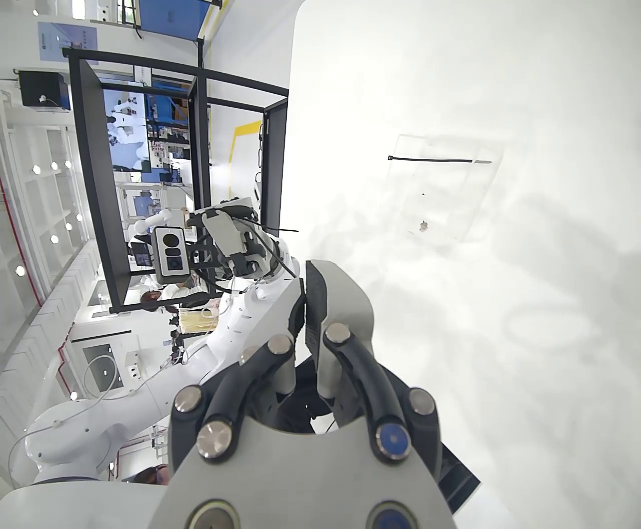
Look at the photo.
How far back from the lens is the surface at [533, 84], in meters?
0.176 m.
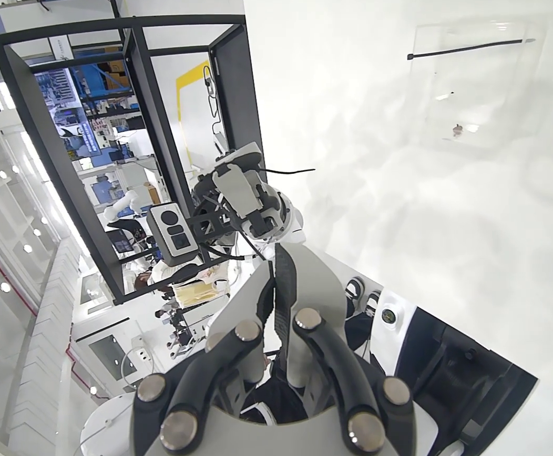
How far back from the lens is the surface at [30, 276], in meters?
4.112 m.
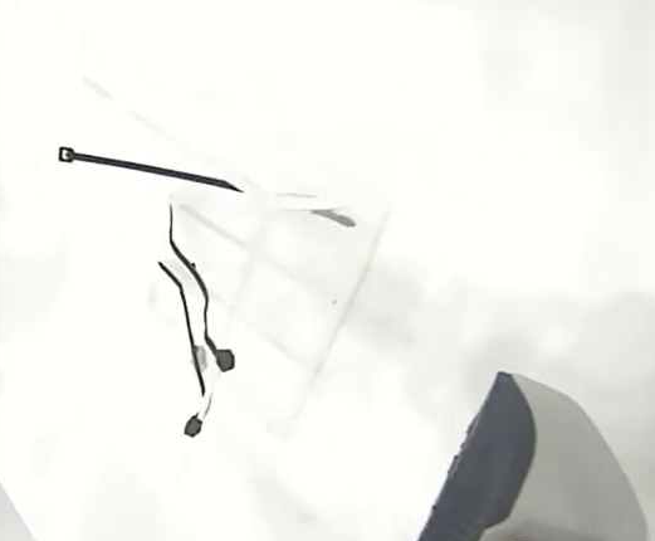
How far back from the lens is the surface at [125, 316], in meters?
0.265 m.
